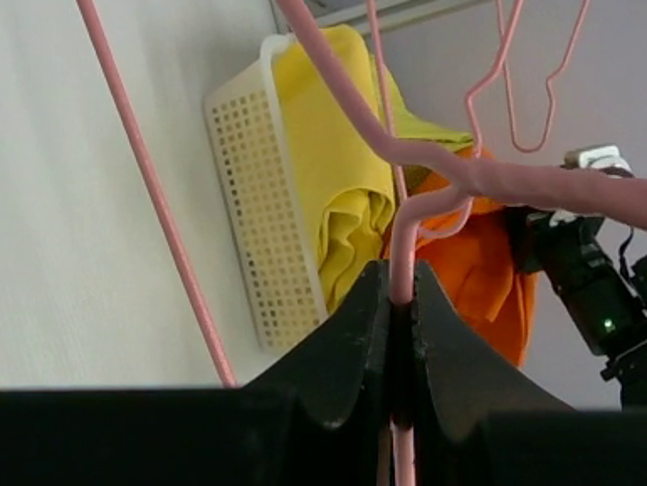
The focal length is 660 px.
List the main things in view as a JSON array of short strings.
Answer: ["pink hangers", "basket", "folded fabric", "black gripper fingers", "black robotic arm"]
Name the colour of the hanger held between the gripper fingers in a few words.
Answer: Light pink
What depth would a depth sensor at the camera report for the point at (338, 327)? (Unit: cm) Use a full sentence.
Answer: In camera coordinates, the point at (338, 327) has a depth of 10.6 cm.
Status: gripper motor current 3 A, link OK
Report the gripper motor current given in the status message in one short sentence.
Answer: The gripper motor current is 3 A.
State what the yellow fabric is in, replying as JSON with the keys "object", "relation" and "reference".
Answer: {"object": "yellow fabric", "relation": "in", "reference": "white basket"}
How far does the camera sit from the point at (158, 199)? (Unit: cm) Use a full sentence.
Answer: The camera is separated from the point at (158, 199) by 59.1 cm.
